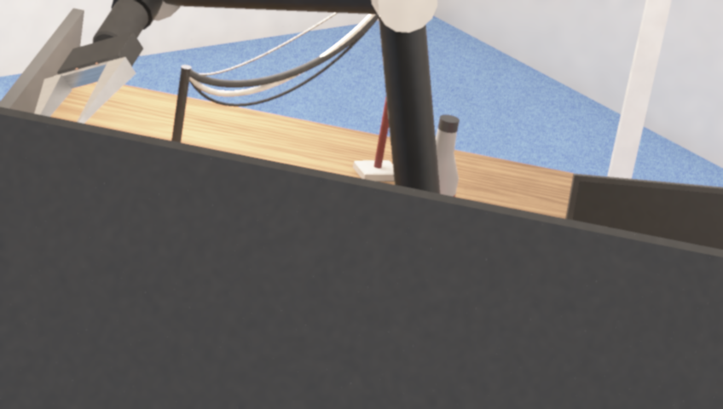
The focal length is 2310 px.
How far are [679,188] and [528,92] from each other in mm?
2668

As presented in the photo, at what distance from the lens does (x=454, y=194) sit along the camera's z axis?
3461 mm

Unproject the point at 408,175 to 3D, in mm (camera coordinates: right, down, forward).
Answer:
(62, -39, 3048)

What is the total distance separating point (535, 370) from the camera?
259.5 centimetres

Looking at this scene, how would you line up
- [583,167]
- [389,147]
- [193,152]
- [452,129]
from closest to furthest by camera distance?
[193,152] < [452,129] < [389,147] < [583,167]

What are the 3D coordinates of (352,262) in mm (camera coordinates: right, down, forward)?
(-10, 65, 2573)

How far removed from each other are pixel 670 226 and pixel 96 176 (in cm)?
112.2

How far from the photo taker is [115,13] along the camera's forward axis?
3.07 meters

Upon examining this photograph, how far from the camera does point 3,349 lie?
2.67m

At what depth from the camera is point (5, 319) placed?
8.721 ft

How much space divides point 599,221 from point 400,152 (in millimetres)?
466

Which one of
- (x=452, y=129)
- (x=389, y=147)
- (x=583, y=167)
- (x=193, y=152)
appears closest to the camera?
(x=193, y=152)

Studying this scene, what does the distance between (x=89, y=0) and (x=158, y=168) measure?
10.390 feet

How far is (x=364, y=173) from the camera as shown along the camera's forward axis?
147.35 inches

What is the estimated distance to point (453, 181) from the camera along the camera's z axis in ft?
11.30

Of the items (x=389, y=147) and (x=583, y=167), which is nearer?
(x=389, y=147)

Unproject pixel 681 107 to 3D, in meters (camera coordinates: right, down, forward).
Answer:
(0.810, -0.245, 5.842)

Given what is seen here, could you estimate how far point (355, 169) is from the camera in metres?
3.77

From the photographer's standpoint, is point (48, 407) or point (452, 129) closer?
point (48, 407)

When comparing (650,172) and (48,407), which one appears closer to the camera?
(48,407)

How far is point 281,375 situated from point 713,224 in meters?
1.00

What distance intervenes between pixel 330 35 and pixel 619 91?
31.37 inches

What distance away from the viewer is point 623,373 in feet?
8.47
